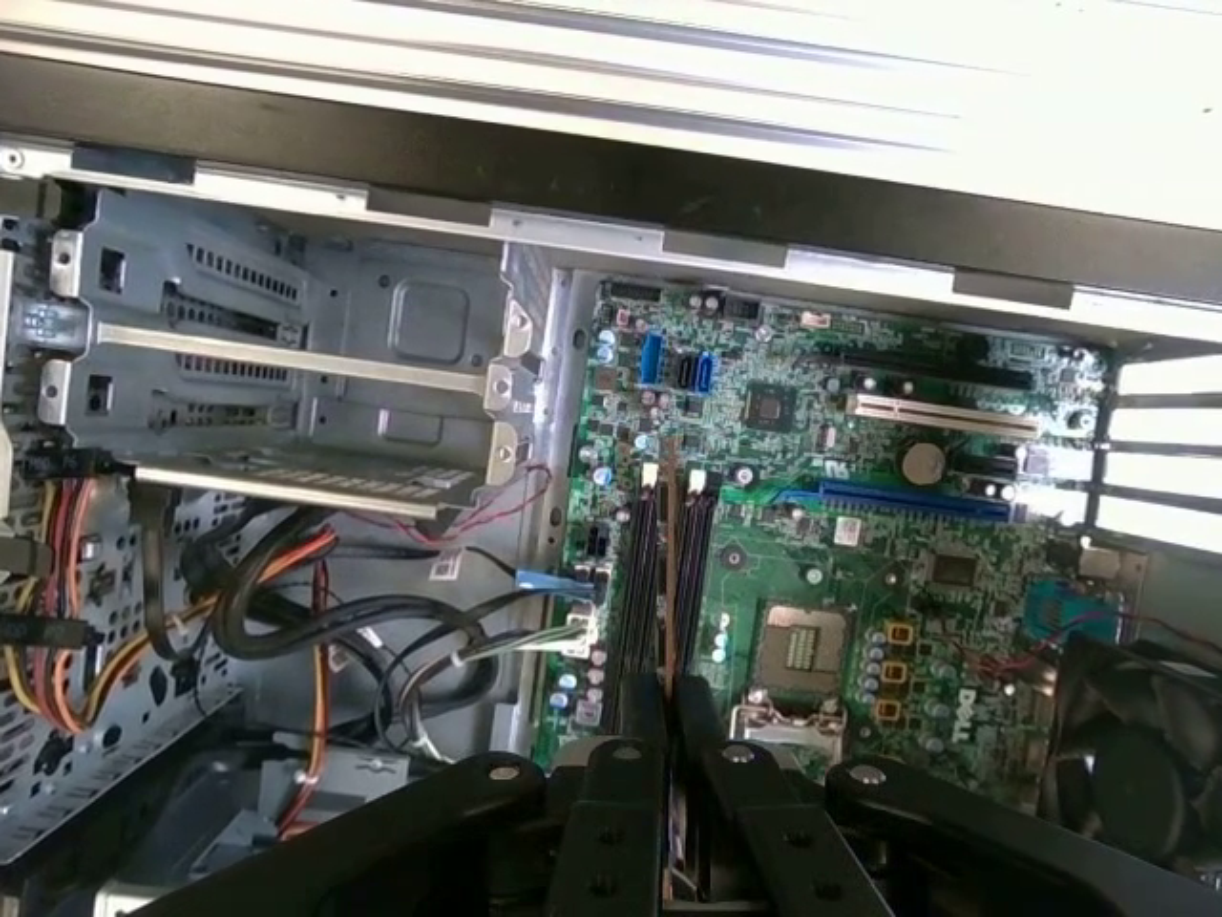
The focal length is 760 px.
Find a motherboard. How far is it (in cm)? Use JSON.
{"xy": [875, 476], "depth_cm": 35.1}
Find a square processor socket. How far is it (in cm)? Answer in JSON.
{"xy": [799, 660], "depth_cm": 35.5}
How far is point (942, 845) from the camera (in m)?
0.09
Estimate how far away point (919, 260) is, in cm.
19.2
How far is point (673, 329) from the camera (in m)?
0.34
